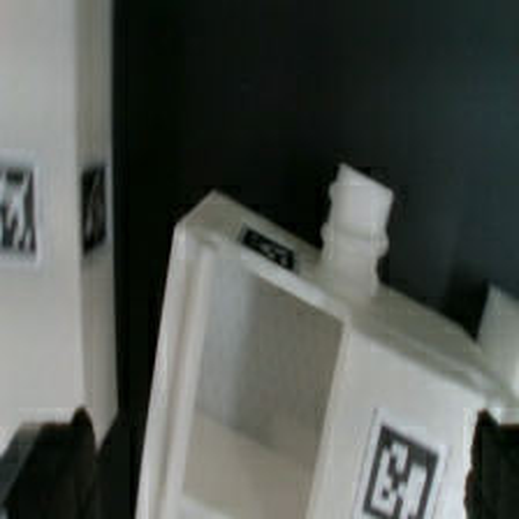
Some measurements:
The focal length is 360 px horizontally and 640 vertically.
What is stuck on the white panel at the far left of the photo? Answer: Black-and-white square markers
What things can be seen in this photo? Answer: White box-like parts, black-and-white square markers, a white peg-like piece, dark gripper fingers
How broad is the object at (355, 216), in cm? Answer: 2.2
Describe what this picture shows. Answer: A close view of white box-like parts with black-and-white square markers on a dark surface, with dark gripper fingers at the lower edges.
